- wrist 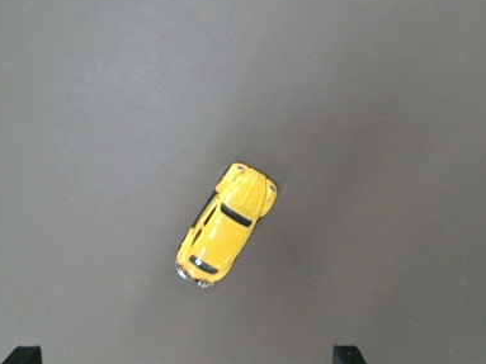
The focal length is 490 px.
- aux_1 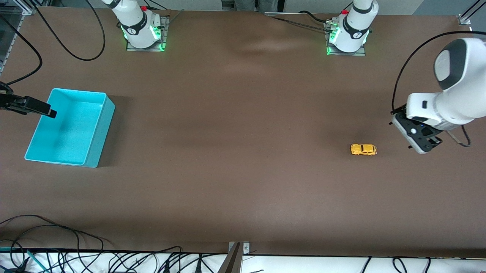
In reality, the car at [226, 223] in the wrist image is 4.3 centimeters wide.
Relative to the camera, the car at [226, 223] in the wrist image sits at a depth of 40.0 centimeters.
